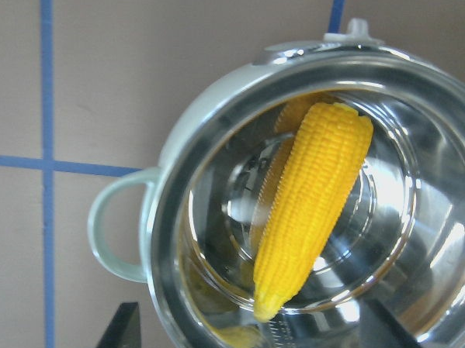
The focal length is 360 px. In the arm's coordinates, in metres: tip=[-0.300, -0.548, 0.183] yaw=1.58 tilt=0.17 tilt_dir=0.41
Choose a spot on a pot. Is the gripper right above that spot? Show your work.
Pot: at (395, 249)
Spot straight below the gripper: (222, 206)
Offset right in the picture ≈ 0.142 m
Offset up in the picture ≈ -0.037 m
Picture right, in the arm's axes = (cos(yaw), sin(yaw)) = (cos(1.58), sin(1.58)) = (-0.009, 1.000)
Picture up, in the arm's axes = (-sin(yaw), cos(yaw)) = (-1.000, -0.009)
Move = offset right × picture right + offset up × picture up = 0.142 × (-0.009, 1.000) + (-0.037) × (-1.000, -0.009) = (0.036, 0.142) m
Goal = tip + move = (-0.300, -0.548) + (0.036, 0.142) = (-0.264, -0.406) m
Distance to move = √(0.036² + 0.142²) = 0.146 m
Lined up (within 0.02 m)? 0.146 ≥ 0.02, so no
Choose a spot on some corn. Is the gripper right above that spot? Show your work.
Corn: at (333, 139)
Spot straight below the gripper: (222, 206)
Offset right in the picture ≈ 0.069 m
Offset up in the picture ≈ 0.061 m
Picture right, in the arm's axes = (cos(yaw), sin(yaw)) = (cos(1.58), sin(1.58)) = (-0.009, 1.000)
Picture up, in the arm's axes = (-sin(yaw), cos(yaw)) = (-1.000, -0.009)
Move = offset right × picture right + offset up × picture up = 0.069 × (-0.009, 1.000) + 0.061 × (-1.000, -0.009) = (-0.062, 0.068) m
Goal = tip + move = (-0.300, -0.548) + (-0.062, 0.068) = (-0.362, -0.480) m
Distance to move = √((-0.062)² + 0.068²) = 0.092 m
Lined up (within 0.02 m)? 0.092 ≥ 0.02, so no
